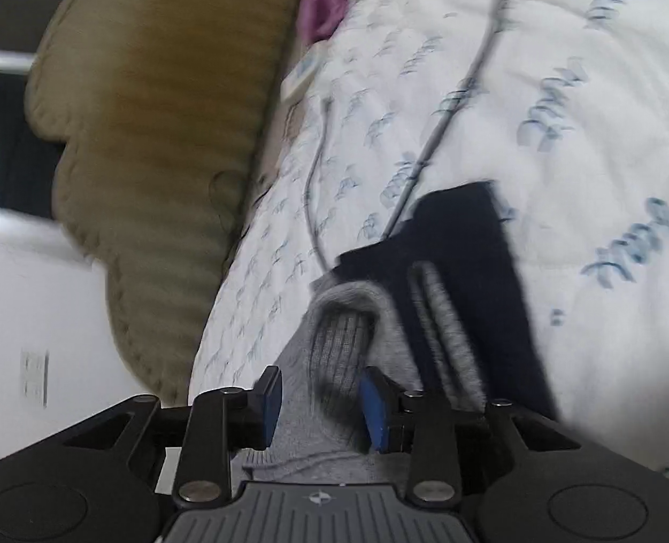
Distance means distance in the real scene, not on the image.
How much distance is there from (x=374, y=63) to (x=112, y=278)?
0.911 metres

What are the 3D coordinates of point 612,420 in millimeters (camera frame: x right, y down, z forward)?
(79, 41, 86)

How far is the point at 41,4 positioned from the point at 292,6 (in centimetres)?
88.7

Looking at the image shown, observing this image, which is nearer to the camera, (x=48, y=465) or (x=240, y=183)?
(x=48, y=465)

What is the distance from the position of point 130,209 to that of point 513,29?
1.014m

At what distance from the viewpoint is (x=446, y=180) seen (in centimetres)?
19.0

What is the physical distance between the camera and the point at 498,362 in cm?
12.1

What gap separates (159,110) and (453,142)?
101.5cm

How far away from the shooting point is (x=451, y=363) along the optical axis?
0.425 ft

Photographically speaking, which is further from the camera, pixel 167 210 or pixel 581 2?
pixel 167 210

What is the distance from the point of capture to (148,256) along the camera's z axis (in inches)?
38.24

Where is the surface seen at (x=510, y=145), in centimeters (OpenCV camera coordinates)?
(7.5, -5.3, 15.1)

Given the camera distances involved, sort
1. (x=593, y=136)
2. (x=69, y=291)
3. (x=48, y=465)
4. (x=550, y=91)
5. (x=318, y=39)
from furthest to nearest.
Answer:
1. (x=69, y=291)
2. (x=318, y=39)
3. (x=550, y=91)
4. (x=593, y=136)
5. (x=48, y=465)

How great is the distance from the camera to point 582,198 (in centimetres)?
11.3

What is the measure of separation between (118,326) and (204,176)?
46.8 cm

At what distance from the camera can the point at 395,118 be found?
0.823 ft

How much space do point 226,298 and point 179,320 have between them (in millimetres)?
430

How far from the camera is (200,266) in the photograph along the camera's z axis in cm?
102.2

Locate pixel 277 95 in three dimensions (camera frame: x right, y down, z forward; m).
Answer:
(-0.158, -0.504, 1.051)

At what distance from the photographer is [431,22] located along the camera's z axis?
22.6 centimetres

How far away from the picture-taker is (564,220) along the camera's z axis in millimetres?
120

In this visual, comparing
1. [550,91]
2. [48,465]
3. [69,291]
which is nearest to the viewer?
[48,465]
